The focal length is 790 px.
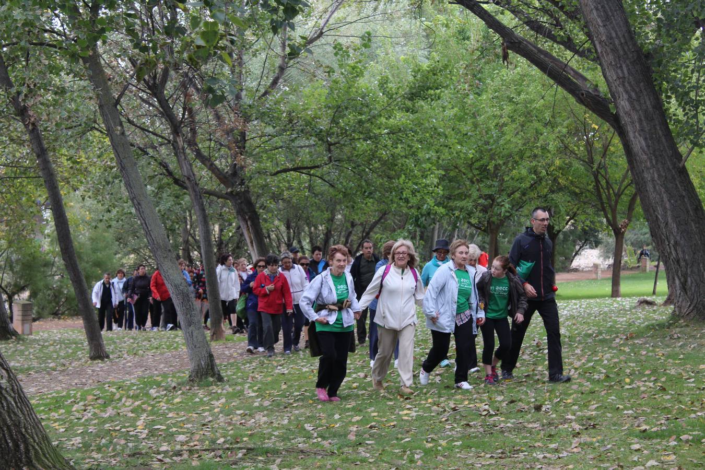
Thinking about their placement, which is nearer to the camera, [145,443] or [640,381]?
[145,443]

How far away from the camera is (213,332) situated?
764 inches

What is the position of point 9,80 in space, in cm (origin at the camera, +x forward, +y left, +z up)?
(1648, 713, 321)

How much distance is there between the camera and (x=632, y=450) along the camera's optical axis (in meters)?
6.75

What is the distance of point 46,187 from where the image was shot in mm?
16828

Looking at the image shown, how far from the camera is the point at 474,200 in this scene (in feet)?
110

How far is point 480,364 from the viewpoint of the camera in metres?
12.8

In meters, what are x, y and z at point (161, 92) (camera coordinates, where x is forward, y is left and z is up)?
(15.04, 3.63, 2.70)

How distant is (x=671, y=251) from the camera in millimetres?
12844

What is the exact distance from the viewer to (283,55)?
18984 mm

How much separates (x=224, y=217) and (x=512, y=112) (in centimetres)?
1263

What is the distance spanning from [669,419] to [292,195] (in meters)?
22.8

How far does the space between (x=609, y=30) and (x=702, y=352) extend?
17.3 feet

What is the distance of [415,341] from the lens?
54.5 ft

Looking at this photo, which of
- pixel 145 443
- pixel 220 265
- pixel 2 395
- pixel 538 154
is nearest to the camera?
pixel 2 395

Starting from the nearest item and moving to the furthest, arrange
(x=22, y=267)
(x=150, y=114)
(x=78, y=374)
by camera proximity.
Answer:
1. (x=78, y=374)
2. (x=150, y=114)
3. (x=22, y=267)

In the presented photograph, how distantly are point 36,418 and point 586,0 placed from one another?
10.7 meters

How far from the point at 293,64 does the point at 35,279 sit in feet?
74.7

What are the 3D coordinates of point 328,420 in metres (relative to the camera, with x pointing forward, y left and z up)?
(8.86, 0.27, -2.07)

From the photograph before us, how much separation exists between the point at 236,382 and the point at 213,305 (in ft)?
21.1

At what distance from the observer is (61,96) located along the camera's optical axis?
1320 centimetres
